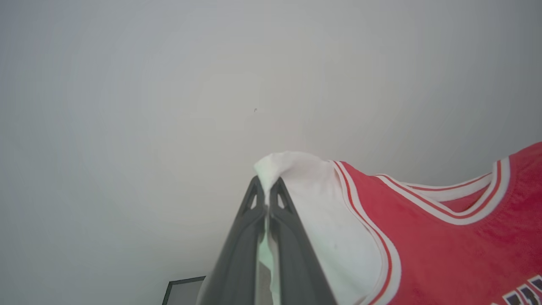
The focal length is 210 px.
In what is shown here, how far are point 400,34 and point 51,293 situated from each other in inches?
38.91

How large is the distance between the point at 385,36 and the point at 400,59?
0.181 feet

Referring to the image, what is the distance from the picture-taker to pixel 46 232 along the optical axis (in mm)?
489

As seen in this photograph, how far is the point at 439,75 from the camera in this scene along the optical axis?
0.39 m

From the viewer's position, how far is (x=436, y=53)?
1.209 feet

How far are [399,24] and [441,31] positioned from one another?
80mm

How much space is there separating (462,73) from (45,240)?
1.03m

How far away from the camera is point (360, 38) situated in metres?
0.36

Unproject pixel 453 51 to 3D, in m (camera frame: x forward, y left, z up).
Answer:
(0.366, -0.337, 0.173)

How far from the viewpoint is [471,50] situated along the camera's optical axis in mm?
362

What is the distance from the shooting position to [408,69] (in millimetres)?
387

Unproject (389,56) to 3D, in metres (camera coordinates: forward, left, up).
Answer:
(0.375, -0.219, 0.164)

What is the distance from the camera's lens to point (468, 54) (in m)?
0.37

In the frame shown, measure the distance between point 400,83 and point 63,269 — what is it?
94.5cm

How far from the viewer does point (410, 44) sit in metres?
0.36

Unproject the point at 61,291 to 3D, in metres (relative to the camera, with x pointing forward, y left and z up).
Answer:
(0.519, 0.563, -0.395)

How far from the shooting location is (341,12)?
339 mm
